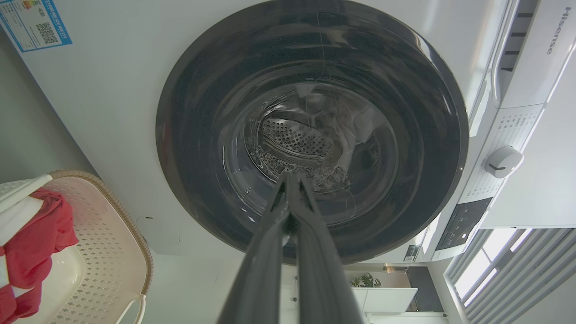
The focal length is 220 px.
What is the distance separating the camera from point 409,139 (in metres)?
0.298

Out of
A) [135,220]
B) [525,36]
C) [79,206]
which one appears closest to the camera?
[525,36]

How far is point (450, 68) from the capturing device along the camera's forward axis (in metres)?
0.261

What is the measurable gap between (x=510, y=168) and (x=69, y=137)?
2.605 feet

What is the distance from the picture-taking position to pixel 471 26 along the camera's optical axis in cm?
23.4

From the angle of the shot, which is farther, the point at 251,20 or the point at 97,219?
the point at 97,219

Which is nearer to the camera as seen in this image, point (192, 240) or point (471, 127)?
point (471, 127)

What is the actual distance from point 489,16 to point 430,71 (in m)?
0.089

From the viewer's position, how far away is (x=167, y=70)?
29.3 centimetres

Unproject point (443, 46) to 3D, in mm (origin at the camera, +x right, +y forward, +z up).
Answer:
(182, 248, 147)

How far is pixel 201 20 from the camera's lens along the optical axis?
0.842 ft

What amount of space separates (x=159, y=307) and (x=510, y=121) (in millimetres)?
971

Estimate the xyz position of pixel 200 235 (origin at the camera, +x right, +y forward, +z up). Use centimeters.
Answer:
(-20.3, 49.4, -14.6)

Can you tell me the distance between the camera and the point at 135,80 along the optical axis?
1.008 feet

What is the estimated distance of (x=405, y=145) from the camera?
0.307 meters

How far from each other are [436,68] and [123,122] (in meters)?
0.453

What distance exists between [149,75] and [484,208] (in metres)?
0.632

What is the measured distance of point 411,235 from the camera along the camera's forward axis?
393mm

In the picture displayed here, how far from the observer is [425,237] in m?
0.442

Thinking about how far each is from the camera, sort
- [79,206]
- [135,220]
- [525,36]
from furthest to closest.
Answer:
[135,220], [79,206], [525,36]

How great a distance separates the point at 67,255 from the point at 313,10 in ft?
1.923

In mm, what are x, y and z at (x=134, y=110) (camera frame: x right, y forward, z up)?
(-243, 335, 95)
